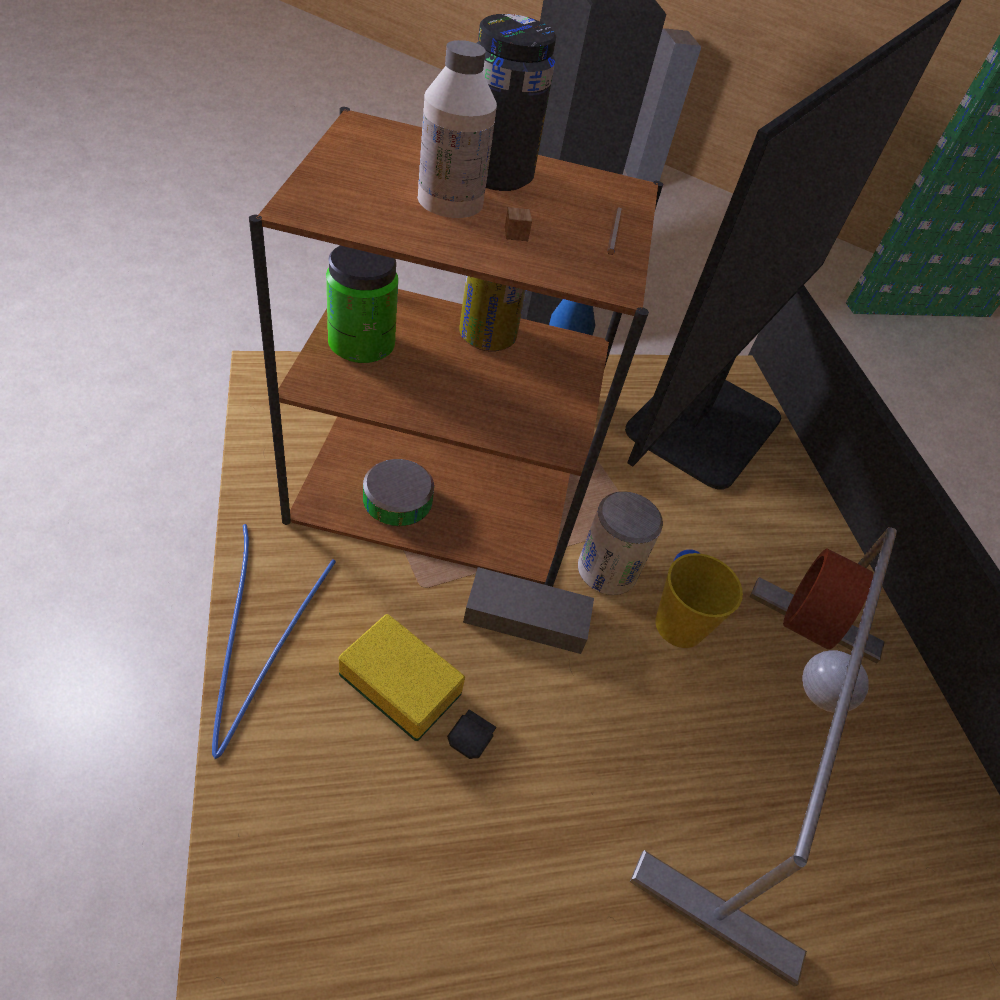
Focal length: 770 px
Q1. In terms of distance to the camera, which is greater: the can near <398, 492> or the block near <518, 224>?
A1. can

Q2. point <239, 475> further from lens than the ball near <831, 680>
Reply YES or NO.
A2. YES.

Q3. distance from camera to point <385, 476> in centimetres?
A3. 93.0

